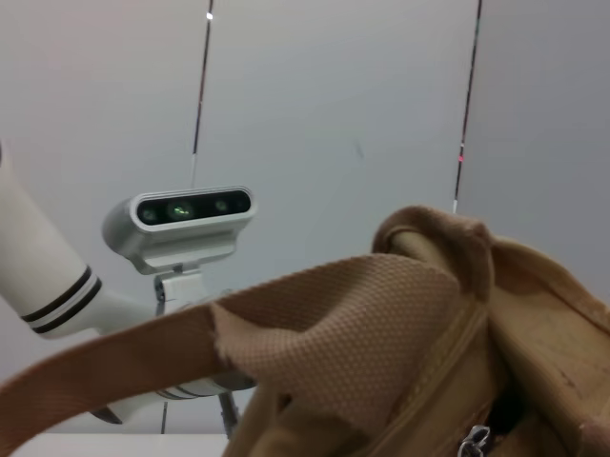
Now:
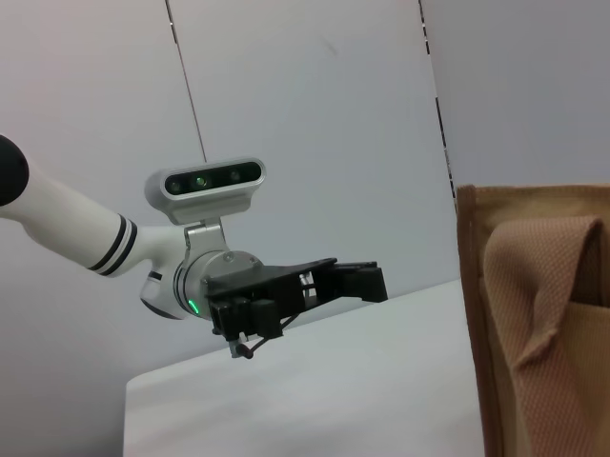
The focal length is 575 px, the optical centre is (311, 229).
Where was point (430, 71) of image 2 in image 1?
[454, 204]
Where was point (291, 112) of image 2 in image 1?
[296, 199]
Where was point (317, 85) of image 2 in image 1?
[333, 180]
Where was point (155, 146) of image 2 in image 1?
[140, 188]
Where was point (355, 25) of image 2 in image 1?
[391, 133]
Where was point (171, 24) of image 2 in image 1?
[202, 71]
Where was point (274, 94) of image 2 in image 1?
[285, 175]
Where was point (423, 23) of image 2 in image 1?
[462, 153]
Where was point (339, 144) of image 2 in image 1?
[336, 247]
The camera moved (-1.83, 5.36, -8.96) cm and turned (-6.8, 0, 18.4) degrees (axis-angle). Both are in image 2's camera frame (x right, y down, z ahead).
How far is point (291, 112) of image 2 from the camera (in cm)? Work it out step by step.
Same point in image 1: (296, 199)
Lens distortion: small
Without the rotation = (296, 199) rotated by (6.8, 0, -18.4) degrees = (276, 137)
Shift in y = 137 − 112 = 25 px
Pixels from centre = 137 − 229 = -92 px
Depth = (focal length × move down − pixels from centre × move ahead) ÷ shift = (575 × 5.36 − (-92) × (-8.96)) ÷ 25 = (3082 − 824.32) ÷ 25 = 2257.68 ÷ 25 = 90.3 cm
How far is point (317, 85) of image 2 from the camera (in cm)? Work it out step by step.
Same point in image 1: (333, 180)
Lens distortion: small
Without the rotation = (333, 180) rotated by (6.8, 0, -18.4) degrees = (305, 107)
Shift in y = 107 − 85 = 22 px
Pixels from centre = 107 − 229 = -122 px
Depth = (focal length × move down − pixels from centre × move ahead) ÷ shift = (575 × 5.36 − (-122) × (-8.96)) ÷ 22 = (3082 − 1093.12) ÷ 22 = 1988.88 ÷ 22 = 90.4 cm
